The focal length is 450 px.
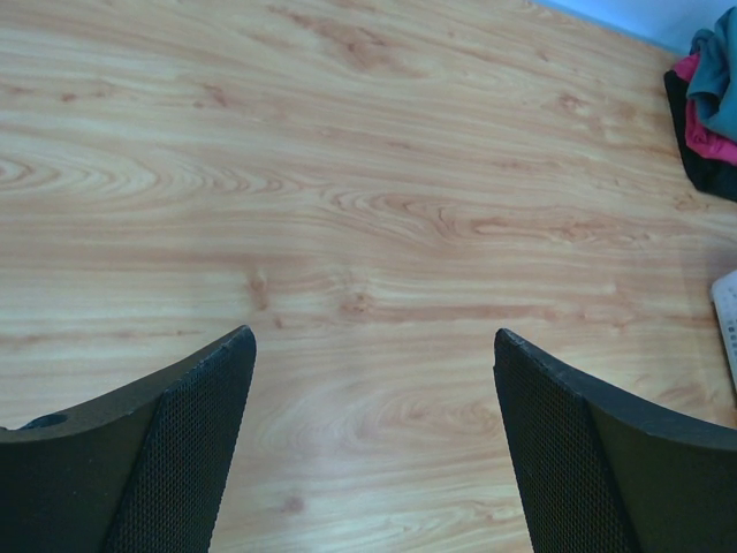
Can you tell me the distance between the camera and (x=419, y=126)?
48.6 cm

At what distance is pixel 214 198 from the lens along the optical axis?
1.235 ft

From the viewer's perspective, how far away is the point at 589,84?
0.63 m

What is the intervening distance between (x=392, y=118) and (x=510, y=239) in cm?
18.5

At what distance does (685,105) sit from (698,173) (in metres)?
0.11

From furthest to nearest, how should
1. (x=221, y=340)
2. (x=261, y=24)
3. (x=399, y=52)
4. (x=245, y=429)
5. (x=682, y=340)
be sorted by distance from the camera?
(x=682, y=340) → (x=399, y=52) → (x=261, y=24) → (x=245, y=429) → (x=221, y=340)

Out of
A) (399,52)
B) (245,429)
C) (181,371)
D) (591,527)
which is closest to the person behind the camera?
(591,527)

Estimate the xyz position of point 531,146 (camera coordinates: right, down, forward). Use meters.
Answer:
(0.191, -0.164, 0.550)

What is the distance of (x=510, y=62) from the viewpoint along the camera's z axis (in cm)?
57.1

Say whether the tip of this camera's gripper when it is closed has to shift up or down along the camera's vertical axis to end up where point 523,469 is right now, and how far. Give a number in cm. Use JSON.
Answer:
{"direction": "down", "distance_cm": 3.0}

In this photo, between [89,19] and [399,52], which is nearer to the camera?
[89,19]

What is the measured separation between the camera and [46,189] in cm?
32.7

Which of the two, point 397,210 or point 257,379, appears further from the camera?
point 397,210

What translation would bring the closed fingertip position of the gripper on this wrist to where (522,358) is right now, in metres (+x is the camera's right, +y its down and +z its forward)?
(0.041, 0.001, -0.028)

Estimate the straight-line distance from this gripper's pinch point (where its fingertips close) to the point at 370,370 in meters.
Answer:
0.26

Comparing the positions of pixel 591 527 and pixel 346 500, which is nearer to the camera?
pixel 591 527

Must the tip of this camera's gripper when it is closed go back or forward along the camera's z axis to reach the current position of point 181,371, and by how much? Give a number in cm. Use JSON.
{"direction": "back", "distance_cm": 4.5}

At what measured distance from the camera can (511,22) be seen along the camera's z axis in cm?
59.2

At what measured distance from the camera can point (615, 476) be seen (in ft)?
0.24

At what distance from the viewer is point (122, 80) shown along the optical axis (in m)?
0.37

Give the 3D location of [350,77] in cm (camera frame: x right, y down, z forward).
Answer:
(-2.7, -20.9, 46.4)

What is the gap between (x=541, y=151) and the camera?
1.825ft

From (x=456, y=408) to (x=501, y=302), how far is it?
124 millimetres

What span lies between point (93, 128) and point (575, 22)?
0.65 m

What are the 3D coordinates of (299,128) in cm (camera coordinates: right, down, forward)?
(-7.2, -14.4, 42.5)

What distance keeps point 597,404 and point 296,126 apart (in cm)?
39.8

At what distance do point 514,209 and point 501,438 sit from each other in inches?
9.87
